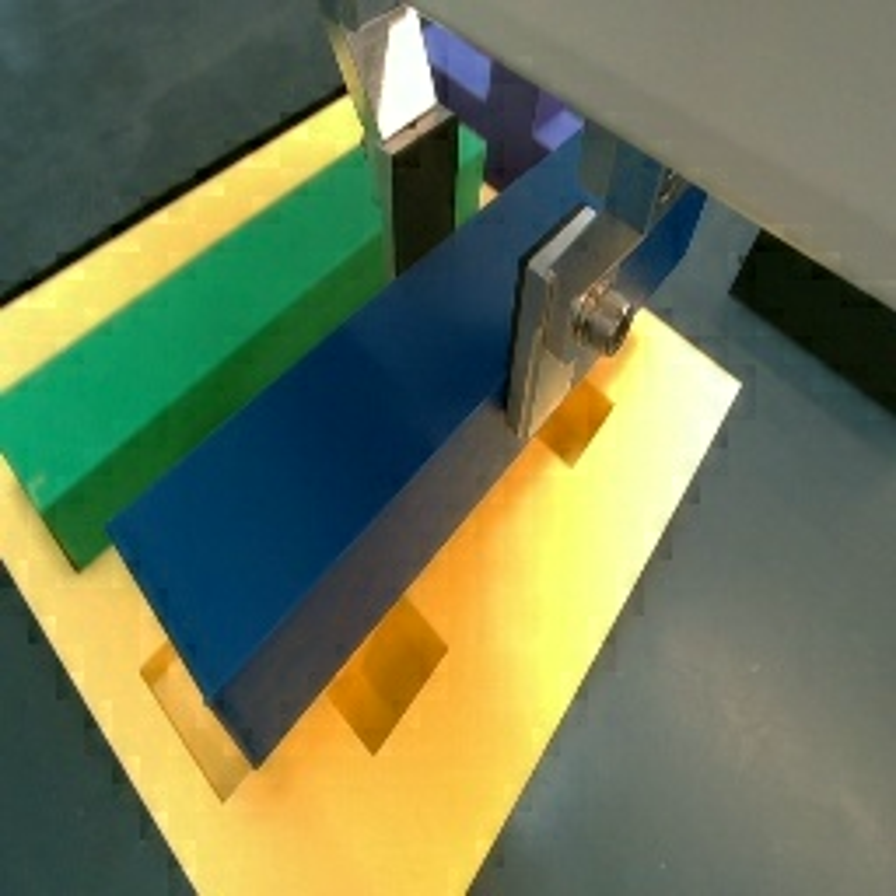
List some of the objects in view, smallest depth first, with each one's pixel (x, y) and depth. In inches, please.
1. yellow board with slots: [400, 778], 5.9 in
2. green rectangular block: [110, 414], 6.4 in
3. purple notched block: [519, 127], 10.8 in

